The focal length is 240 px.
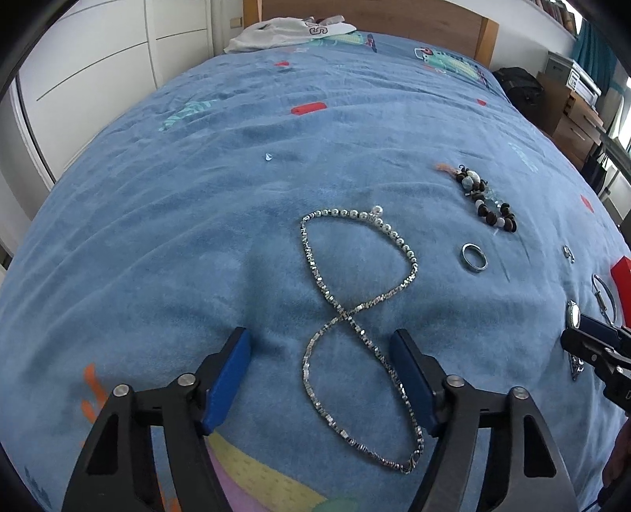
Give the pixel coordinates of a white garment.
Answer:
(287, 29)

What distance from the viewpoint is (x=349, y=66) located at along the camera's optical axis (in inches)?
17.07

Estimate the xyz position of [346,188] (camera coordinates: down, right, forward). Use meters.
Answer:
(-0.055, 0.018, 0.162)

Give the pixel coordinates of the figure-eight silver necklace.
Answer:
(355,310)

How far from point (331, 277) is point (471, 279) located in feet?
0.282

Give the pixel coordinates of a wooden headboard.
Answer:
(394, 15)

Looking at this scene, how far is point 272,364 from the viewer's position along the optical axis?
0.335 feet

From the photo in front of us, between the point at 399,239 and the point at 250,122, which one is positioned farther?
the point at 250,122

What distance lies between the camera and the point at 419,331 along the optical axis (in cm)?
11.2

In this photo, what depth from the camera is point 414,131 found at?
22.7cm

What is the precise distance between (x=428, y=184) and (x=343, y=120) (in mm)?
124

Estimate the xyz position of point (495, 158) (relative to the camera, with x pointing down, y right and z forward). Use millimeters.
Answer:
(-139, 221, 225)

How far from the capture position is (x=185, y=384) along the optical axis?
0.222ft

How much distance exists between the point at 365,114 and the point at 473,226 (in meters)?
0.183

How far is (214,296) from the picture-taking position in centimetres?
11.6

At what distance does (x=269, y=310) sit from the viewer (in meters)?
0.114

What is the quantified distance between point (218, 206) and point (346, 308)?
0.105 metres

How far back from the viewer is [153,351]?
0.098 meters

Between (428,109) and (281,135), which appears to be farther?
(428,109)

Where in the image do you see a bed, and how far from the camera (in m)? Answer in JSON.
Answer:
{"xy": [157, 244], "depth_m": 0.131}

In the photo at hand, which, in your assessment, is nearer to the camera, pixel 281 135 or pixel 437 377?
pixel 437 377
